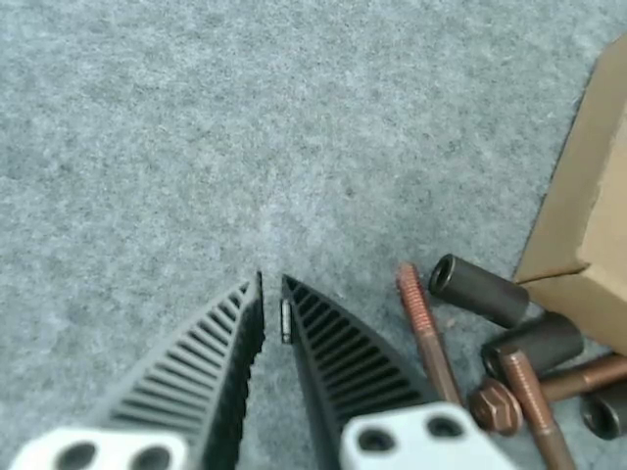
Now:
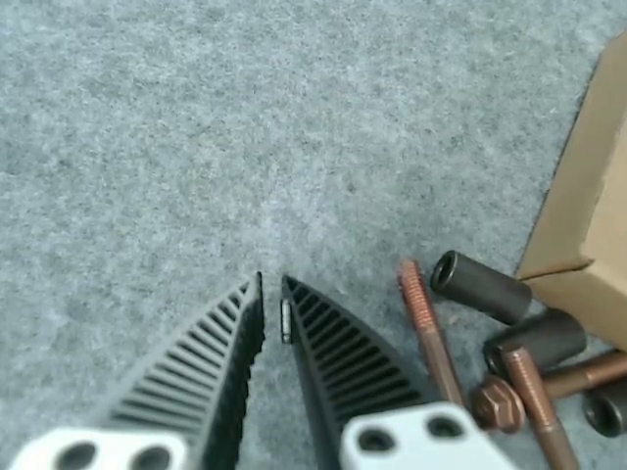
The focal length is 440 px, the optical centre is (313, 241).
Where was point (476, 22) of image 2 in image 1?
[474, 27]
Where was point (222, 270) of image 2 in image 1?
[222, 274]
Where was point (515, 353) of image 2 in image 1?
[513, 357]
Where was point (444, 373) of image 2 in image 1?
[442, 376]
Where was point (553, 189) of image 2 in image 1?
[550, 193]
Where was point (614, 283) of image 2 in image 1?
[611, 286]
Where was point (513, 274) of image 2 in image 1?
[511, 278]
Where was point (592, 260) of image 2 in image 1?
[588, 264]
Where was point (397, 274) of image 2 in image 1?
[395, 278]
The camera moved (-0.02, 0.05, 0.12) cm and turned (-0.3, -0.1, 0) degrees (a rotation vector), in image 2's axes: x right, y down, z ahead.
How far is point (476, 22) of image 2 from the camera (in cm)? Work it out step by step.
In image 1: (474, 27)
Lens distortion: small
With the camera's turn undone = (474, 27) rotated by (0.3, 0.1, 0) degrees = (475, 24)
Parallax in y = 24 - 22 = 2 px, too small to triangulate
Depth ~ 22.0 cm
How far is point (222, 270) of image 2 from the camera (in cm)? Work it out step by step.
In image 1: (222, 274)
Lens distortion: small
With the camera's turn undone = (222, 274) rotated by (0.3, 0.1, 0) degrees = (223, 272)
Parallax in y = 272 - 270 = 2 px, too small to triangulate
Depth ~ 16.2 cm
